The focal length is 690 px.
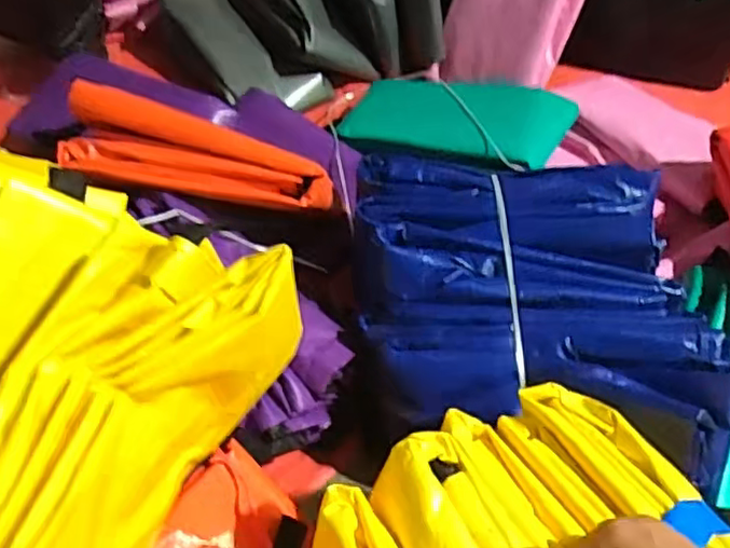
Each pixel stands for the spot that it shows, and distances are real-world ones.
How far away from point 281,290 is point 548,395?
0.22 meters

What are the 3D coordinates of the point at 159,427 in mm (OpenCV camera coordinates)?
(-148, 110, 496)

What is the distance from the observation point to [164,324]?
0.49 metres

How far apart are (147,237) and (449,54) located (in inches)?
29.49

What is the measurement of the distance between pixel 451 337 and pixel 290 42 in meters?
0.61

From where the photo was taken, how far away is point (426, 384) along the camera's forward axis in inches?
25.42

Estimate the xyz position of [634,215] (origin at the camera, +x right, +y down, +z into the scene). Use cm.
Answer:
(27.8, -6.1, 71.5)

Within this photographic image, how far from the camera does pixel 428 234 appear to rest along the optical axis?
711 millimetres

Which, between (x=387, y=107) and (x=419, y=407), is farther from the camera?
(x=387, y=107)

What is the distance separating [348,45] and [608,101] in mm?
417

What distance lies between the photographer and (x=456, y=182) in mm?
759

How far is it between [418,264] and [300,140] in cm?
39.3

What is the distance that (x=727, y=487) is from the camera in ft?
2.29

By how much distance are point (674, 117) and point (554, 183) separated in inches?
15.05

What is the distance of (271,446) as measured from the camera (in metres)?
0.68

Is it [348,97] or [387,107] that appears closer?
[387,107]

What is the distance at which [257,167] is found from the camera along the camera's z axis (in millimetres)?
780

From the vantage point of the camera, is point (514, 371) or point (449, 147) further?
point (449, 147)

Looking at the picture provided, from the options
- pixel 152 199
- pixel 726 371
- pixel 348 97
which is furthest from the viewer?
pixel 348 97

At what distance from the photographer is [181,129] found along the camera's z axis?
79.2cm

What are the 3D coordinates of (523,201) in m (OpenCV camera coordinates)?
(0.169, -0.077, 0.736)

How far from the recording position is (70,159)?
77.3 cm

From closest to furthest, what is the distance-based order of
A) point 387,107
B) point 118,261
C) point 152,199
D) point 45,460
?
point 45,460
point 118,261
point 152,199
point 387,107
